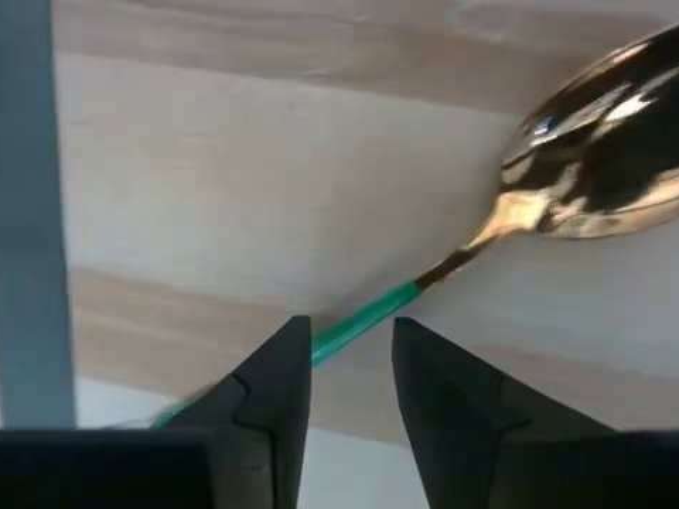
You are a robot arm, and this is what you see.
Input: I'd like to know which is nearer the camera: the point at (197, 287) or the point at (440, 61).
Output: the point at (440, 61)
Input: Length of the straight line joining the point at (440, 61) and the point at (123, 245)?
Output: 8.8cm
Input: Work out how far the point at (123, 245) is from the camera's viewpoint.
Output: 11.7cm
Input: Estimate the distance that separates the point at (197, 287) and the point at (538, 314).
Output: 8.5cm
